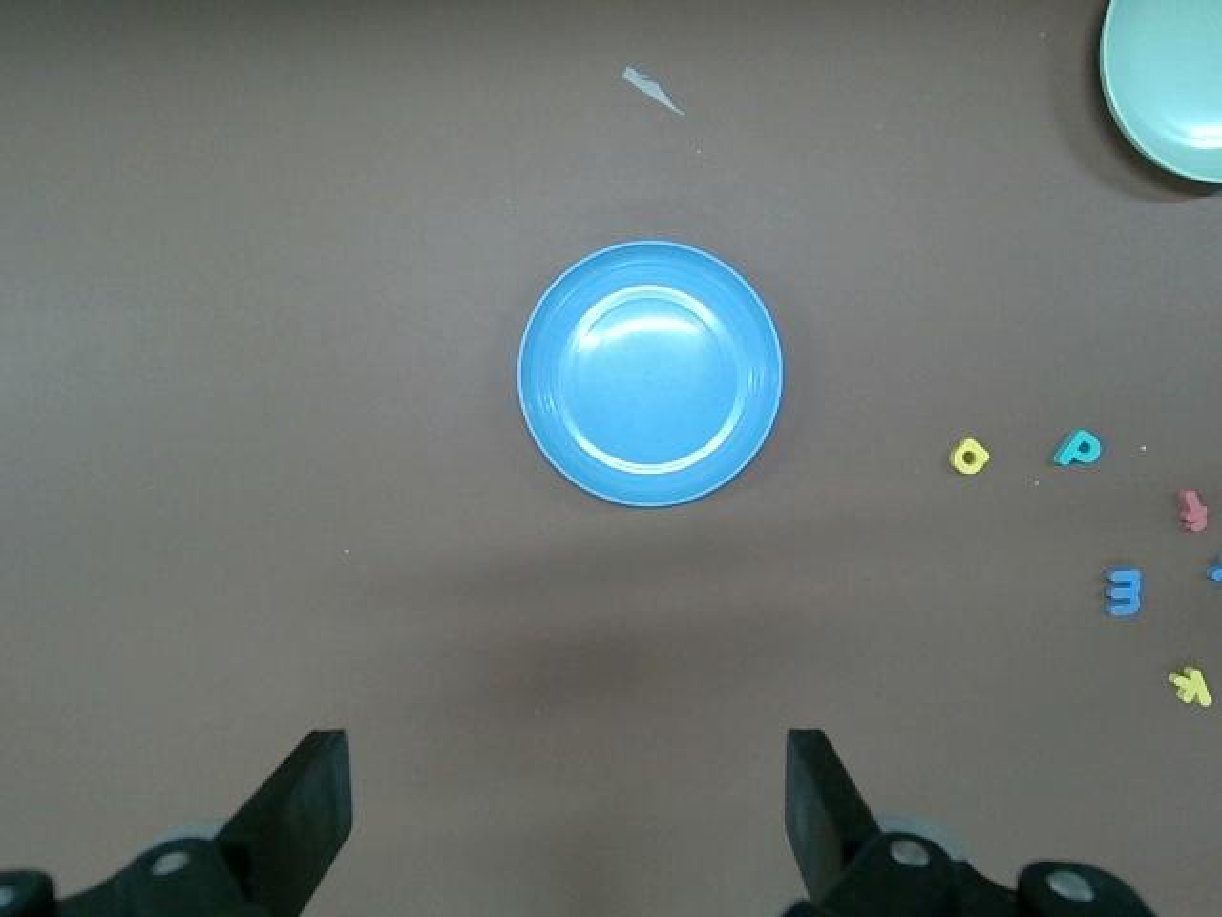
### To pick up the blue plate @ (652,348), how wide is it across?
[a] 7.3 centimeters [b] 12.0 centimeters [c] 4.5 centimeters [d] 19.8 centimeters
[d] 19.8 centimeters

### distance from camera to the blue plate @ (652,348)?
[a] 8.1 centimeters [b] 56.8 centimeters [c] 29.7 centimeters [d] 15.5 centimeters
[b] 56.8 centimeters

